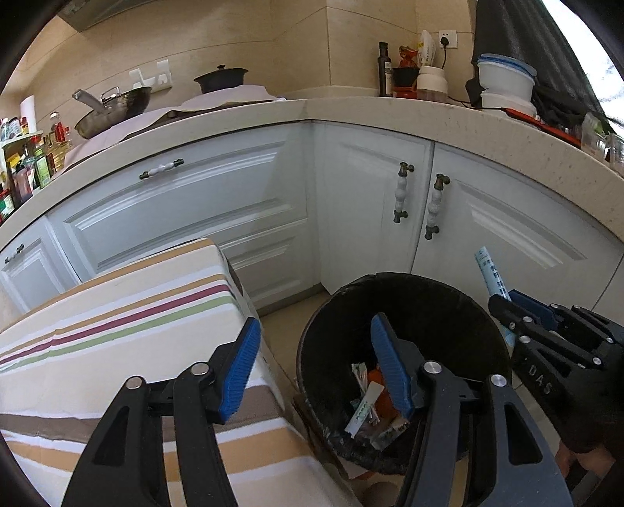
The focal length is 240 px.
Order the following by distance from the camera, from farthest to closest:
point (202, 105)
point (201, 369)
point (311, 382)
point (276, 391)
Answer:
point (202, 105) > point (311, 382) > point (276, 391) > point (201, 369)

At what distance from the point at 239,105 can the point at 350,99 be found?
294 millimetres

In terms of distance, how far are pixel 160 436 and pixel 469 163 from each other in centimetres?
41.7

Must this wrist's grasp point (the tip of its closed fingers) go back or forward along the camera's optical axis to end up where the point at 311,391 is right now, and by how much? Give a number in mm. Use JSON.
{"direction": "forward", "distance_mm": 98}

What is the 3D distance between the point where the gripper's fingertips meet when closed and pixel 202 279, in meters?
0.184

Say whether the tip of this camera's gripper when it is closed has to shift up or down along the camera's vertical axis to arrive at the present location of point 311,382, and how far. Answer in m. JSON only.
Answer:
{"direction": "down", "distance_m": 0.099}

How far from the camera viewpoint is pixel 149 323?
20.4cm

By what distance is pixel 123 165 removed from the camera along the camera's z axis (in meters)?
0.396

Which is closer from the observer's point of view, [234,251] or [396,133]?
[396,133]

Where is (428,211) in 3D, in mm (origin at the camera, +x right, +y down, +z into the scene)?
(186, -82, 356)

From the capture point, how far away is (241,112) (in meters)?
0.484

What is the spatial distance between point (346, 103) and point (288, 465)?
0.561m

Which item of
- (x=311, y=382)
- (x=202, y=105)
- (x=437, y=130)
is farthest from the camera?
(x=202, y=105)

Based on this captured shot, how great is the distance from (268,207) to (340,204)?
214mm

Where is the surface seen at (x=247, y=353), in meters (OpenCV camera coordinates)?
(-0.030, 0.040, 0.096)

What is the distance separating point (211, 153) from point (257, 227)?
0.271 metres

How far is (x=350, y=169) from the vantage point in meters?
0.545

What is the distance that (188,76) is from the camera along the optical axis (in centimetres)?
70.6

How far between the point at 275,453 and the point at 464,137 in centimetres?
39.2

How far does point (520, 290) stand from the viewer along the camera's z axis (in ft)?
0.852

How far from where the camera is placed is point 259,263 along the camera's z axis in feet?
2.585

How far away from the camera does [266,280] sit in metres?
0.841

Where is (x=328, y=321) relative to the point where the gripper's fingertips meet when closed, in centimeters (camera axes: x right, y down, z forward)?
(1.7, 4.5, 18.2)

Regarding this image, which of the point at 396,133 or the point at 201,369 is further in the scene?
the point at 396,133

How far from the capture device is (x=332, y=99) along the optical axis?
1.487ft

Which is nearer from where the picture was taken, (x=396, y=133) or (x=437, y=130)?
(x=437, y=130)

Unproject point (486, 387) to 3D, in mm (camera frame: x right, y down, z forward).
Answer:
(60, 44, 59)
